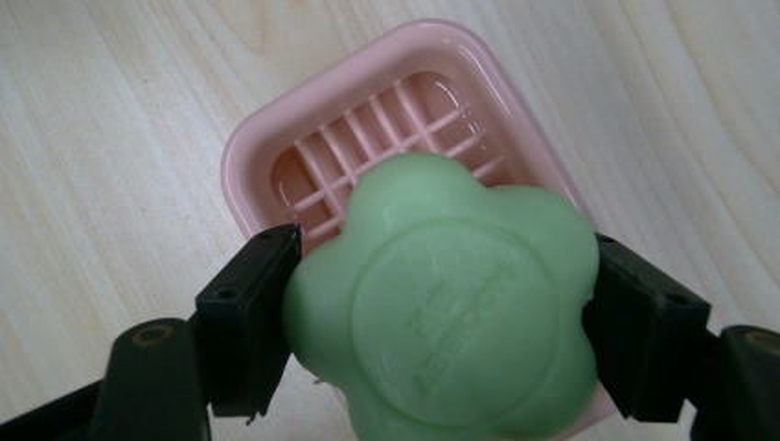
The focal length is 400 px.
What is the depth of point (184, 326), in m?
0.065
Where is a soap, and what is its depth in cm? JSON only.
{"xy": [435, 300], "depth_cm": 6.9}
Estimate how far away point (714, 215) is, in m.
0.138
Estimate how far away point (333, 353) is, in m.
0.073
